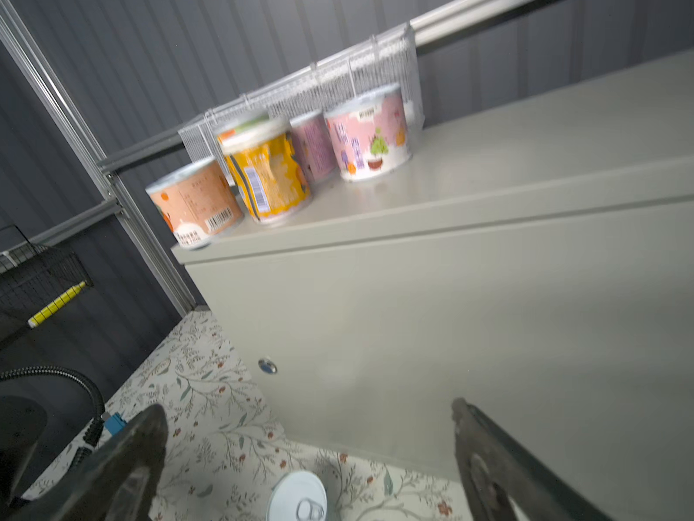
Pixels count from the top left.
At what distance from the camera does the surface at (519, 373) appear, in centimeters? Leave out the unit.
26.1
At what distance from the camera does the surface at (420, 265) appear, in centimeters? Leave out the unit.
22.8
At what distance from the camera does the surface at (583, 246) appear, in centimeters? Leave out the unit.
19.1
